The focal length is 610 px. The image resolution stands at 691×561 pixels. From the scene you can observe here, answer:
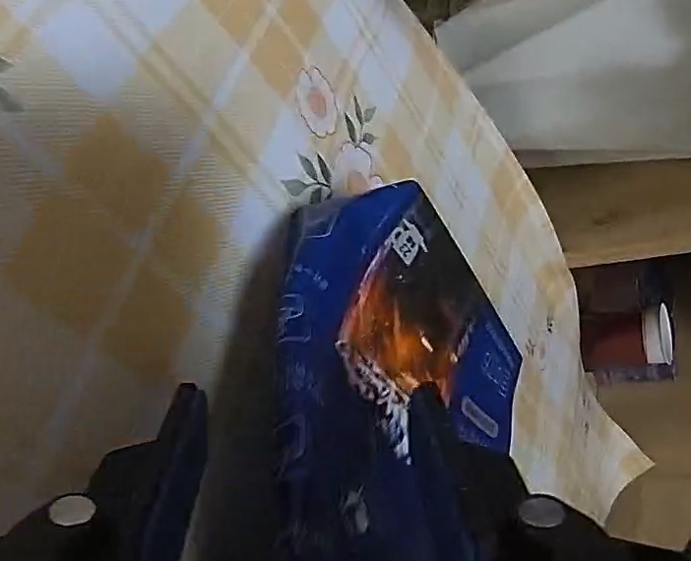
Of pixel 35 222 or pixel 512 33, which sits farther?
pixel 512 33

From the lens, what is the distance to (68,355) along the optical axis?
12.1 cm

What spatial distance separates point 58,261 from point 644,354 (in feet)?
1.989

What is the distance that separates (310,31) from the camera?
0.213 meters

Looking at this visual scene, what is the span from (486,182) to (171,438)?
29.1 cm

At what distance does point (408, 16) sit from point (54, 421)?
0.259m

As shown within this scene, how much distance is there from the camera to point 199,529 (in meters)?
0.147

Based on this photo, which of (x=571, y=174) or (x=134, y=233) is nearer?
(x=134, y=233)

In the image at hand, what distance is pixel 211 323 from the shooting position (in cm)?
15.9

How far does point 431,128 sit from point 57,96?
0.208 meters

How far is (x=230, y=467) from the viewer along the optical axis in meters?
0.160

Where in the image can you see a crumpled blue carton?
[377, 373]

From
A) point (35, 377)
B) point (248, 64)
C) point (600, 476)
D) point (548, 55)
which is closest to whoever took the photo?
point (35, 377)

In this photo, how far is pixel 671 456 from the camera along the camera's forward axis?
68.3 centimetres

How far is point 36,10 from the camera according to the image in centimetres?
11.6

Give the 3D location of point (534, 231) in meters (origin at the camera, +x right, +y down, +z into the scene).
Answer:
(0.132, -0.032, 0.406)

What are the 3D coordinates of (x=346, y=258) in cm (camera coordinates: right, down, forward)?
(0.0, -0.6, 15.6)

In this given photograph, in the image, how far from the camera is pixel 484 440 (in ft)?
0.697
